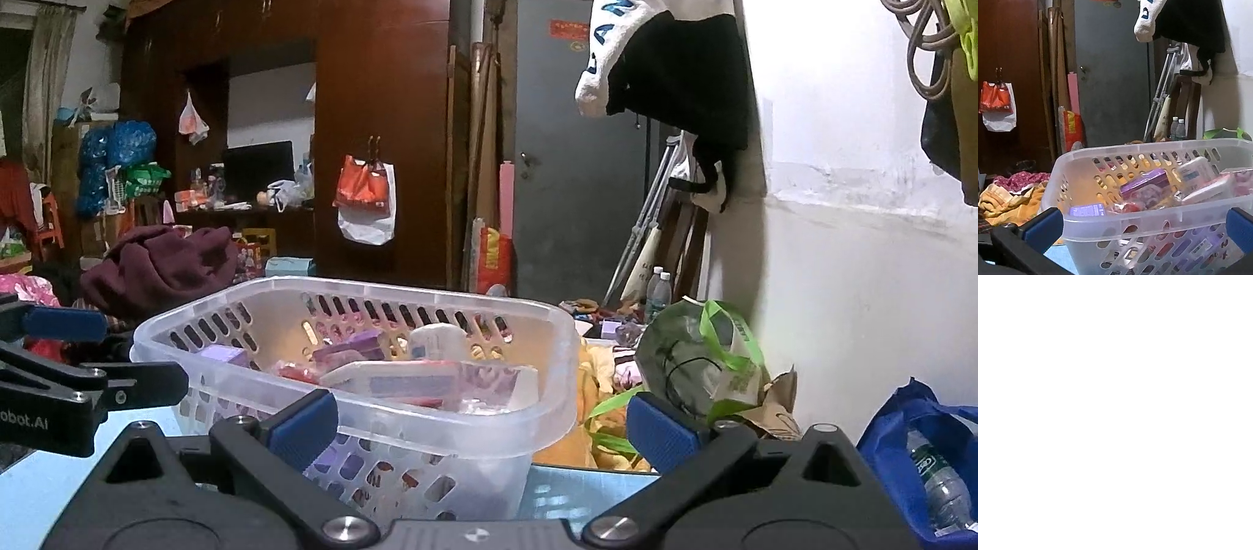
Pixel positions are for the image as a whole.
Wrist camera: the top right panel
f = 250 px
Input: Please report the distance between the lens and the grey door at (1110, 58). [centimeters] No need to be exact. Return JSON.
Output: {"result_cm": 253}
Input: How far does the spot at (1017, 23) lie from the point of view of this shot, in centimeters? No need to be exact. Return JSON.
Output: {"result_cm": 200}
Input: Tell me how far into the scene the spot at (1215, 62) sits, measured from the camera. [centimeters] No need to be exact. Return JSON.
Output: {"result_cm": 130}
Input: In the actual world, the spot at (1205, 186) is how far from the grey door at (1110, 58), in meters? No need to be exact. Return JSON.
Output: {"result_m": 2.45}
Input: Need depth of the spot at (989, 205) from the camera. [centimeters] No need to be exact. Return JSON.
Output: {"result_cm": 99}
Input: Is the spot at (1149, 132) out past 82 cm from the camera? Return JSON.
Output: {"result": true}
